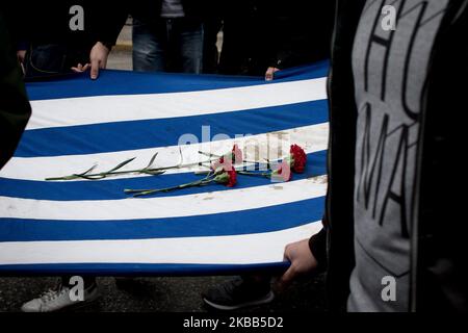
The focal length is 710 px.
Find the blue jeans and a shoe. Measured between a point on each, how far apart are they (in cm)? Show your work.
Blue jeans: at (167, 46), depth ~ 296.2 cm
Shoe: at (59, 300), depth ~ 242.3 cm
Gap in the image plane ~ 100.6 cm
Depth gap = 296.2 - 242.3 = 53.9 cm
Distance = sqrt(gap in the image plane**2 + depth gap**2) = sqrt(100.6**2 + 53.9**2) = 114.1 cm
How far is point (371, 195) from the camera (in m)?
1.462
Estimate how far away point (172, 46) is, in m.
2.967
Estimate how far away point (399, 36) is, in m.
1.415
